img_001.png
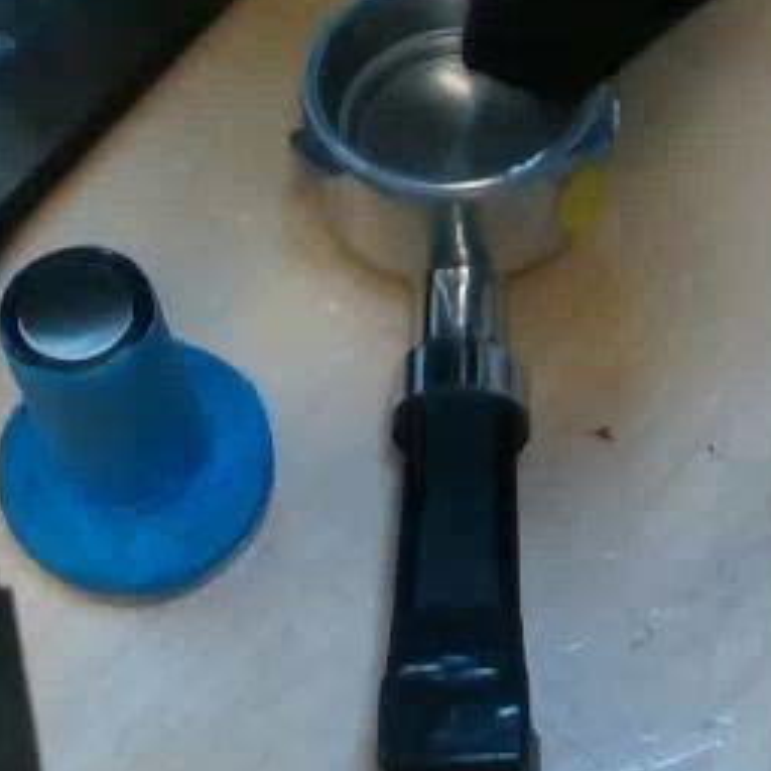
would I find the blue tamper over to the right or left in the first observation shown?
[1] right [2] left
[2]

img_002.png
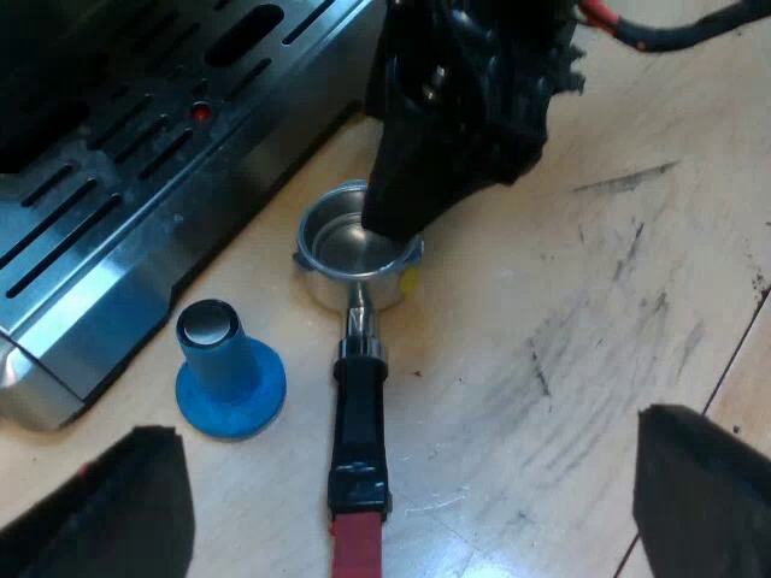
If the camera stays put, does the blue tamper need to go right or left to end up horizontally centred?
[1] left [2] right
[2]

